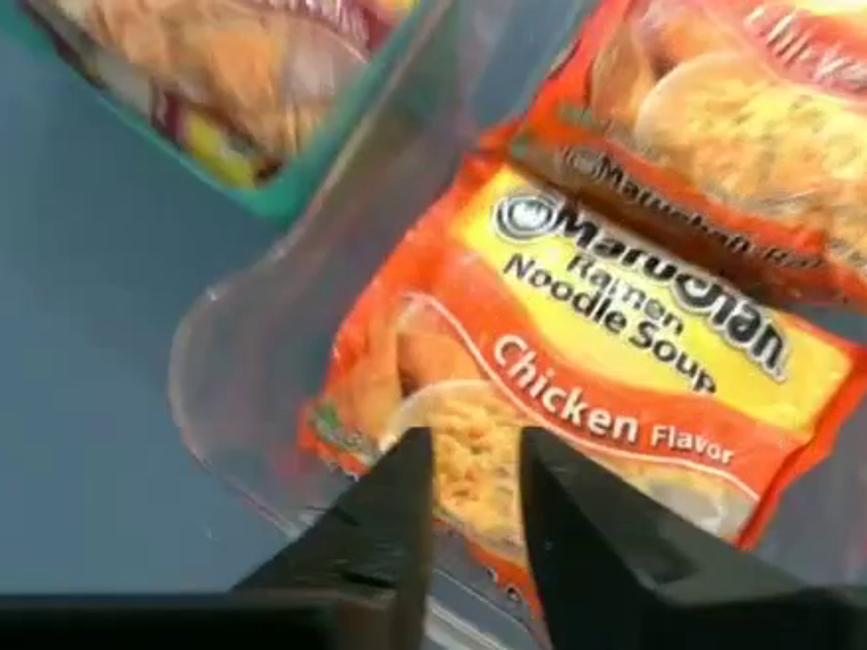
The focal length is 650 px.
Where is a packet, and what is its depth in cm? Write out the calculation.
Pixel: (532, 319)
Opposite edges: (382, 269), (768, 520)
Size in pixels = sqrt((768 - 382)^2 + (520 - 269)^2) = 460 px
True size ≈ 13.3 cm
Distance = focal length * true size / size in pixels = 650 * 13.3 / 460 = 18.8 cm
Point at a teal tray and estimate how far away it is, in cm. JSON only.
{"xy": [277, 200], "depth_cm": 23.2}
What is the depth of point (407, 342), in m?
0.195
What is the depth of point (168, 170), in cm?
29.2
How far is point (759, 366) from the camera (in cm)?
18.1
